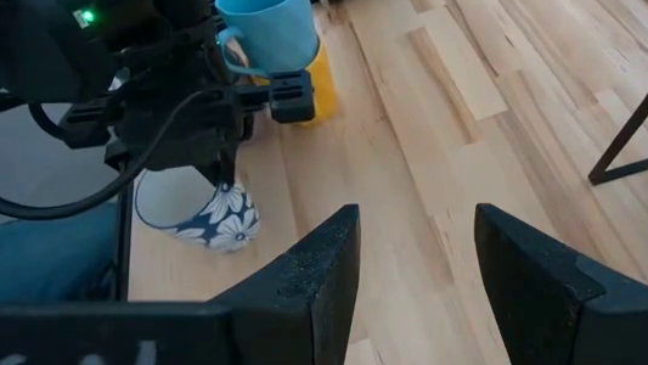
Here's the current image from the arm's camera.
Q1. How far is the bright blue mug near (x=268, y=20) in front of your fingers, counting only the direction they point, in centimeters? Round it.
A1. About 29 centimeters.

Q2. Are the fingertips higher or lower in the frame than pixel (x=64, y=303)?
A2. Higher.

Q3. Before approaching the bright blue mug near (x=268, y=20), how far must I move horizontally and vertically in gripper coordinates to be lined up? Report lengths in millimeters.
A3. 117 millimeters to the left; 41 millimeters up.

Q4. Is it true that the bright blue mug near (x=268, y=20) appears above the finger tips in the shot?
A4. Yes.

